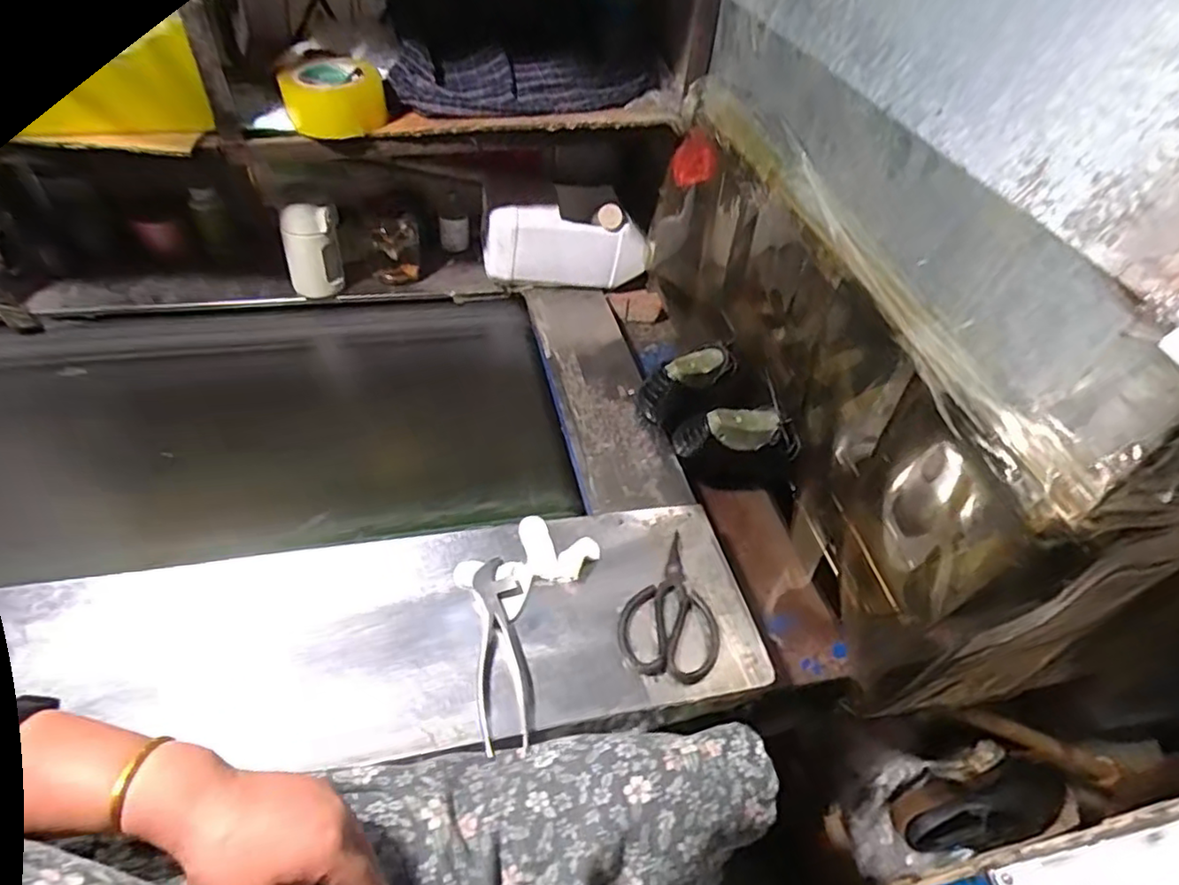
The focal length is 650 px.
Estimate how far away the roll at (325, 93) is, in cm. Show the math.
Edges: (281, 96), (385, 96)
Real span ≈ 12.7 cm
Span in the image = 385 - 281 = 104 px
Distance from the camera = focal length · real span / span in the image = 650 · 12.7 / 104 = 79.4 cm
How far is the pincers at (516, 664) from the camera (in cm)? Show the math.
Edges: (499, 557), (523, 747)
Real span ≈ 18.3 cm
Span in the image = √((523 - 499)² + (747 - 557)²) = 192 px
Distance from the camera = focal length · real span / span in the image = 650 · 18.3 / 192 = 62.0 cm
